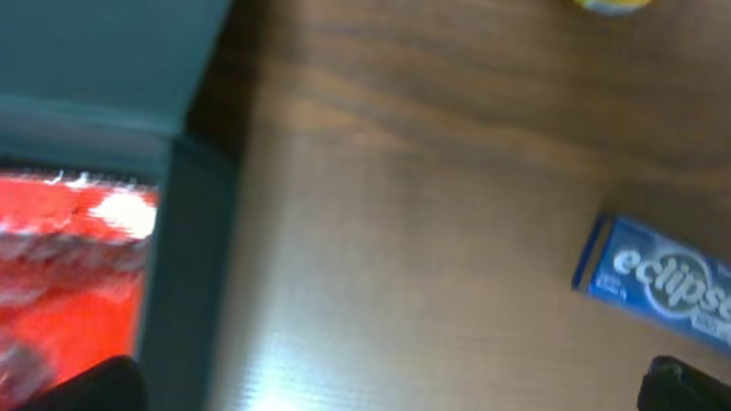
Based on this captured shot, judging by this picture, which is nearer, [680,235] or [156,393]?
[156,393]

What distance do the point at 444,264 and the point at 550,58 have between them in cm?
11.4

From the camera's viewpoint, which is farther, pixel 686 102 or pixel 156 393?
pixel 686 102

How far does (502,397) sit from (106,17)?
0.740ft

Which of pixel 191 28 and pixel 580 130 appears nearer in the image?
pixel 191 28

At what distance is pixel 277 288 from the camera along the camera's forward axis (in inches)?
9.46

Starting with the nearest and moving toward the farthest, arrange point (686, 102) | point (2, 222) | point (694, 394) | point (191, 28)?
point (694, 394) → point (191, 28) → point (2, 222) → point (686, 102)

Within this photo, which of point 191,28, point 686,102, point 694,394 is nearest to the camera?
point 694,394

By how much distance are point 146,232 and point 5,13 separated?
0.093 m

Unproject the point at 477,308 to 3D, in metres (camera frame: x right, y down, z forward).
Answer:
(0.053, 0.049, 0.239)

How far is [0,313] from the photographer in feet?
0.659

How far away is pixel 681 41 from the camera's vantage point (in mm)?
246

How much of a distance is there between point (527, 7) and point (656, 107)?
0.267 feet

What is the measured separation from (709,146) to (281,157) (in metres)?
0.211

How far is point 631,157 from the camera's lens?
0.796ft

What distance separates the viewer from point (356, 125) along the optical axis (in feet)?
0.803

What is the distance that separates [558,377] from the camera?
0.236m

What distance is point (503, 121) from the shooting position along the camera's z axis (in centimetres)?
24.4

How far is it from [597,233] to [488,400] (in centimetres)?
9.6

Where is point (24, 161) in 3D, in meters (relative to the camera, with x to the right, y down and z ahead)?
(-0.156, -0.020, 0.238)

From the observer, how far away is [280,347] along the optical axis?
0.238 m

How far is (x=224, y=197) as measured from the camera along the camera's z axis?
9.20 inches

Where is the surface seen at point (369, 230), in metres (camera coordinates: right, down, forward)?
(0.002, 0.012, 0.242)
